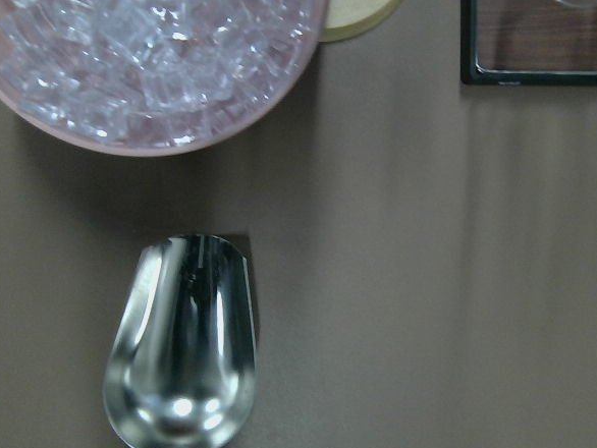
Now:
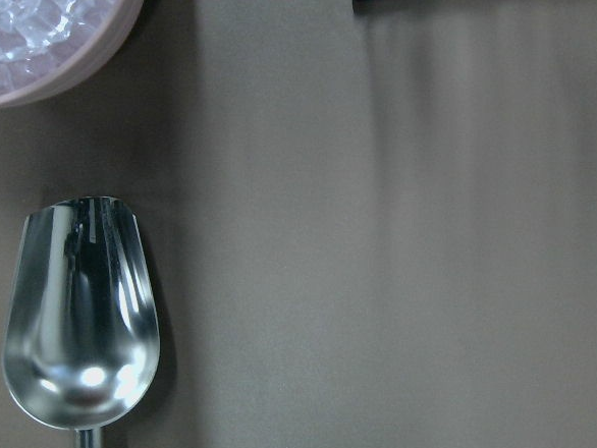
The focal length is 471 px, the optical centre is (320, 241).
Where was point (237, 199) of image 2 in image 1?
[333, 251]
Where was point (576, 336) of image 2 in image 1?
out of view
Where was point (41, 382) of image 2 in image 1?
[136, 409]
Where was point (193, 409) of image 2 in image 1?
out of view
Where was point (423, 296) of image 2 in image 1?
[493, 363]
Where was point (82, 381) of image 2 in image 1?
[173, 410]
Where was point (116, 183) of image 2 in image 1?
[224, 224]
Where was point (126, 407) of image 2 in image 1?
[215, 444]
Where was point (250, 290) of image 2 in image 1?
[333, 339]
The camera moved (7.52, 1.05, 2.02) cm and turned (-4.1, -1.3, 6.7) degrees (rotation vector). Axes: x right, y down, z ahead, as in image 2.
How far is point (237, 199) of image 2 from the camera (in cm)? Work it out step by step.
In image 1: (333, 251)
Lens distortion: small
Without the rotation = (333, 251) rotated by (4.1, 1.3, -6.7) degrees = (343, 215)
Parallax in x = 343 - 237 = 106 px
Pixels from centre = 343 - 320 = 23 px
Depth = (focal length * move right - pixels from centre * move ahead) / parallax = (471 * 7.52 - 23 * 2.02) / 106 = (3541.92 - 46.46) / 106 = 3495.46 / 106 = 33.0 cm
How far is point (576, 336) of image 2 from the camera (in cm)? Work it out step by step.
In image 1: out of view, so can't triangulate
Estimated depth ≈ 36.0 cm
